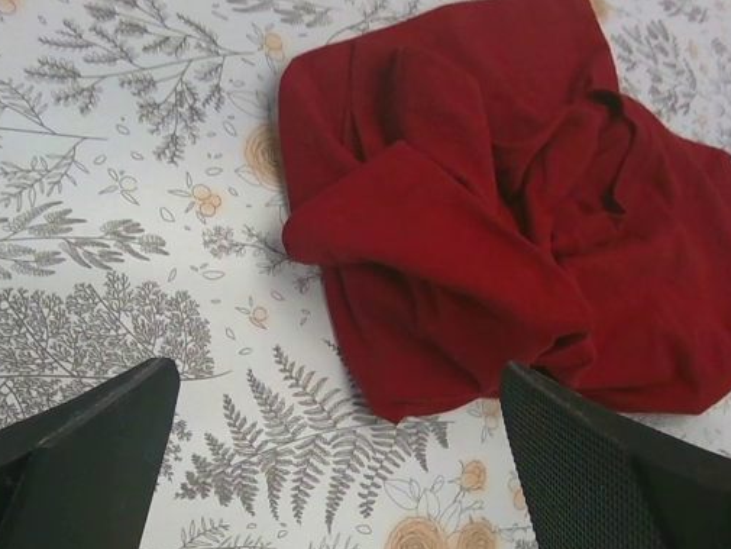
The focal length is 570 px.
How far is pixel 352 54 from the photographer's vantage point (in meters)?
0.36

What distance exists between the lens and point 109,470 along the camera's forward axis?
105mm

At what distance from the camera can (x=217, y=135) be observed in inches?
12.27

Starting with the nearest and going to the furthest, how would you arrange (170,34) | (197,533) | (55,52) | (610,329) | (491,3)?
1. (197,533)
2. (55,52)
3. (170,34)
4. (610,329)
5. (491,3)

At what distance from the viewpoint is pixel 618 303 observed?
389 millimetres

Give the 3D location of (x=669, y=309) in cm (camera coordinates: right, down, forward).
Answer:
(21.6, 2.5, 41.0)

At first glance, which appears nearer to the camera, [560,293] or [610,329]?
[560,293]

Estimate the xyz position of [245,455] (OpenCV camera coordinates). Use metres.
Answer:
(-0.061, 0.092, 0.280)

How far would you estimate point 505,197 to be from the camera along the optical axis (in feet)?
1.16

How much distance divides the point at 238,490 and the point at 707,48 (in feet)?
1.83

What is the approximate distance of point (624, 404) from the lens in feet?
1.27

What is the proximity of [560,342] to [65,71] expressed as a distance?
283mm

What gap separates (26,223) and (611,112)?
380 millimetres

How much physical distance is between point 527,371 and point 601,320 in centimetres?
27.6

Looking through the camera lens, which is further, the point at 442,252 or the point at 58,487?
the point at 442,252

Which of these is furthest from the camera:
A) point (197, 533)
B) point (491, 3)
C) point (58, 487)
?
point (491, 3)

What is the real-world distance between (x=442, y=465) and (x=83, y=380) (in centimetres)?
20.1

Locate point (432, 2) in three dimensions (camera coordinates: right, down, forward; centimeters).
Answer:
(4.6, -18.8, 40.3)

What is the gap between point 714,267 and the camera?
44.7cm

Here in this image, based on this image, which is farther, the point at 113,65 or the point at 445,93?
the point at 445,93

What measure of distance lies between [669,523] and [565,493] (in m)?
0.04

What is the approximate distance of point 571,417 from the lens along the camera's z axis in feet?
0.34

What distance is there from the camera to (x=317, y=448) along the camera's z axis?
0.976ft
